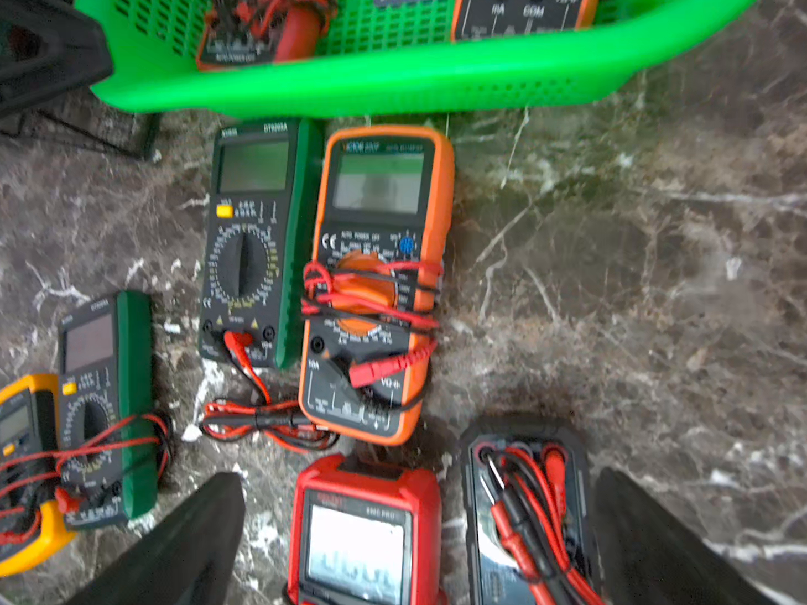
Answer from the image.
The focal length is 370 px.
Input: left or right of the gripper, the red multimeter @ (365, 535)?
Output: Left
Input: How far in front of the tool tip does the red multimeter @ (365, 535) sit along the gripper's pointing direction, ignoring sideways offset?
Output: Around 2 inches
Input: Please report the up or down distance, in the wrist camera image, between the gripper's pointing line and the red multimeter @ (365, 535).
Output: 4 inches down
